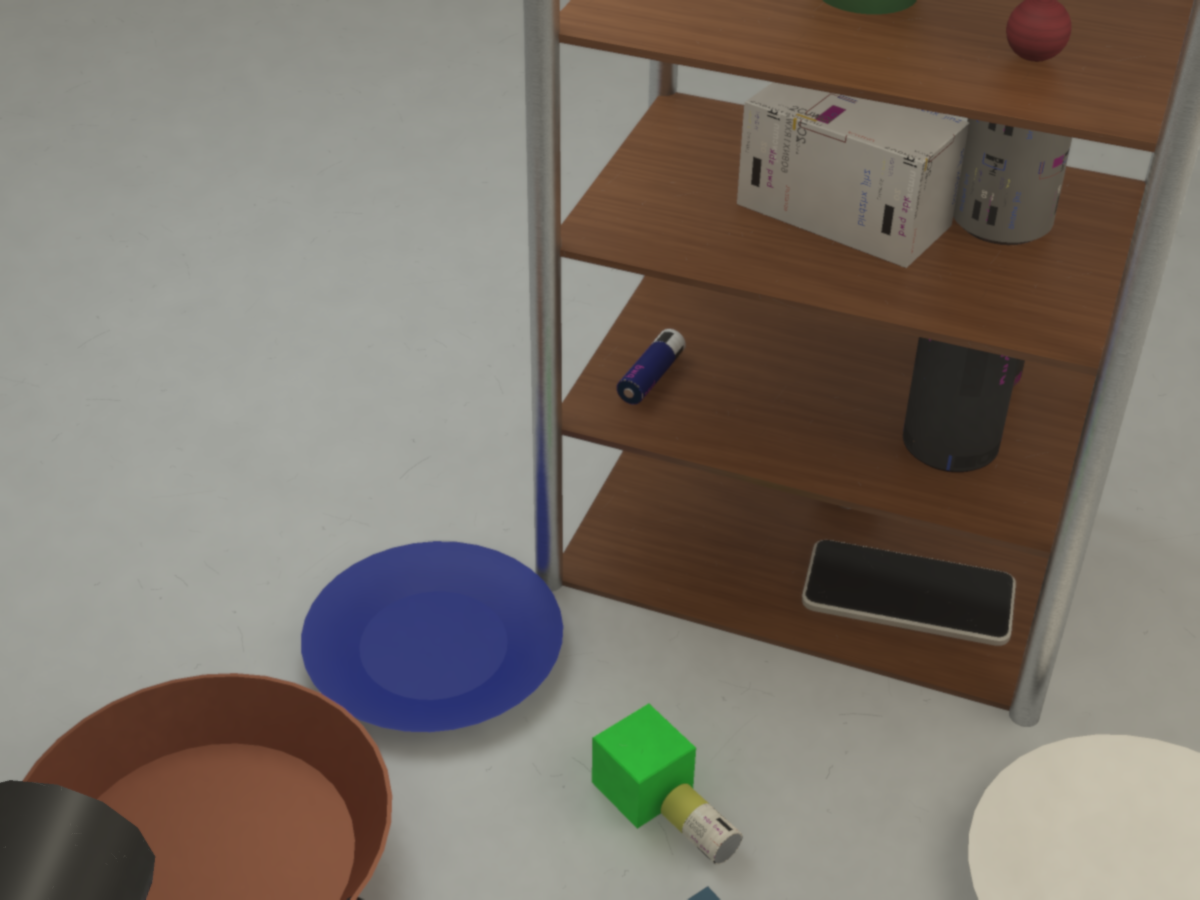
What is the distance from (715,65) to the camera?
0.919 metres

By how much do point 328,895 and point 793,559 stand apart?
43.9cm

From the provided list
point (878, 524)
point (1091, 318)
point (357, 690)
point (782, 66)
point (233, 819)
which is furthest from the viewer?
point (878, 524)

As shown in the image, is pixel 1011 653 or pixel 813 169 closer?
pixel 813 169

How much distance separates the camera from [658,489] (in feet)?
4.297

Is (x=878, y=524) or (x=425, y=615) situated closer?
(x=425, y=615)

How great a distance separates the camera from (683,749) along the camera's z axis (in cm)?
105.1

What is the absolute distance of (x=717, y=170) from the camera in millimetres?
1116

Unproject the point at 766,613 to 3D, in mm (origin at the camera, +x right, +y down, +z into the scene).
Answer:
(123, 121, 1205)

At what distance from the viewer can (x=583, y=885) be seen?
3.373 feet

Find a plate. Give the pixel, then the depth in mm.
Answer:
(432, 636), 1186 mm

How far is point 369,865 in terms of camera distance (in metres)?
0.992

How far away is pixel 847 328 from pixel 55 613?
0.627m

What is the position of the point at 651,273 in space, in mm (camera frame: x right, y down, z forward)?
(32, -111, 1024)

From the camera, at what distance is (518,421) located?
1.383 metres

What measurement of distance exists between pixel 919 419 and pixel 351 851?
467 millimetres

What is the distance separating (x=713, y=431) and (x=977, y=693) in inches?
10.35

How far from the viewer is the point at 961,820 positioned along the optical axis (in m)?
1.070

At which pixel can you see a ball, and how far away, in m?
(1038, 29), 0.898 m
